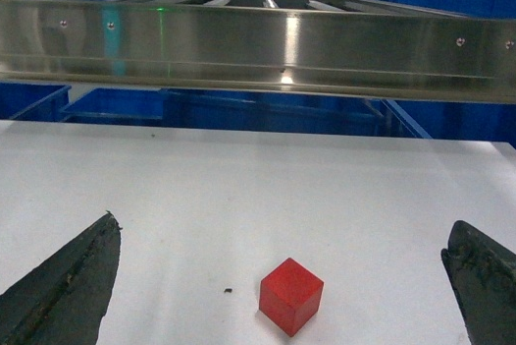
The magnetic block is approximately 4.5 cm in width.
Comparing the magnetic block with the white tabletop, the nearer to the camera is the magnetic block.
